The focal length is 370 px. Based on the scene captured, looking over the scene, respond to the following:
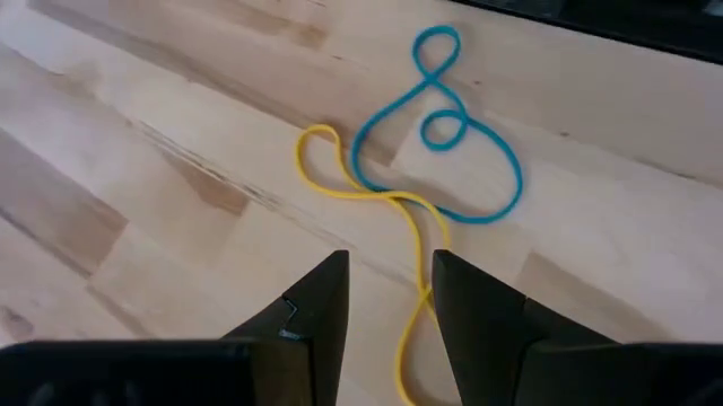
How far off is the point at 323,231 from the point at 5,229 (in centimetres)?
20.9

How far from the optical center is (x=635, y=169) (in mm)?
144

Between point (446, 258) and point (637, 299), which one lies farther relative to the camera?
point (637, 299)

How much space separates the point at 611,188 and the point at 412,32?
4.65 inches

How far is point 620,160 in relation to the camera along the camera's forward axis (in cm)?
14.6

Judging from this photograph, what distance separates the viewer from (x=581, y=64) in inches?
6.30

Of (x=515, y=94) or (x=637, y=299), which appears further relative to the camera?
(x=515, y=94)

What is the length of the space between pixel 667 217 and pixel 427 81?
0.112 m

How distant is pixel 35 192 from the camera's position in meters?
0.224

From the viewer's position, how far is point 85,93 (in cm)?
23.7

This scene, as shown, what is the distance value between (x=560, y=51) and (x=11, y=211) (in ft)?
1.060

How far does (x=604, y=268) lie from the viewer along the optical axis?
138 millimetres

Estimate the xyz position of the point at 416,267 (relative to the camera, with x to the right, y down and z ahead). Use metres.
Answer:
(0.022, 0.026, 0.156)

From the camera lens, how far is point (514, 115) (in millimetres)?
162

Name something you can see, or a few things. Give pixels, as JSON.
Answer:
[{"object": "yellow rubber band", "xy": [382, 195]}, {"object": "blue rubber band", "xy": [453, 134]}]

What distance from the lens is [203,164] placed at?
0.198 meters

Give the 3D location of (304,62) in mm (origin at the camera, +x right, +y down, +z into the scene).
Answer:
(-32, -78, 199)

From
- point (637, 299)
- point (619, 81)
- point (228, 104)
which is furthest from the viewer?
point (228, 104)
